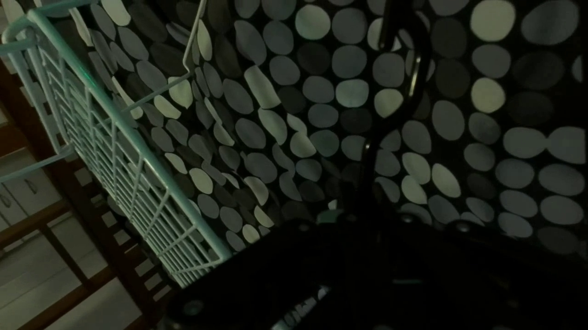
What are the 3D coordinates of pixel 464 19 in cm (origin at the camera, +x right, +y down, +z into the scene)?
(9.6, -8.4, 19.3)

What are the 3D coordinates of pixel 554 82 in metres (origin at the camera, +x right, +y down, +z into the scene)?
(0.134, -0.044, 0.176)

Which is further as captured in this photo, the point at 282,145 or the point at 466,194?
the point at 282,145

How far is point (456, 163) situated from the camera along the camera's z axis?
0.245 m

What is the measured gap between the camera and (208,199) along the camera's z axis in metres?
0.631

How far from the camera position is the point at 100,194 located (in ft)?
3.844

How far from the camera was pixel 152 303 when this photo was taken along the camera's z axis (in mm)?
1445

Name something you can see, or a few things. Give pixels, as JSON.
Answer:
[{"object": "dark hanger", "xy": [417, 78]}]

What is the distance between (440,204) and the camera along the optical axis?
281mm

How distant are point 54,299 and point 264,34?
2.043 metres

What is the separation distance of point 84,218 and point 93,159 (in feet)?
3.228

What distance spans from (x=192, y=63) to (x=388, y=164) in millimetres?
293

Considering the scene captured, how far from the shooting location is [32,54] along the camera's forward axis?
0.240 meters

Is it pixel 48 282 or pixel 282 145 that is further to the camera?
pixel 48 282

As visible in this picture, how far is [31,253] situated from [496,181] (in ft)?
7.714

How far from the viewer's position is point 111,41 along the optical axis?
511mm

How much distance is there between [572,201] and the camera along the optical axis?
7.80 inches
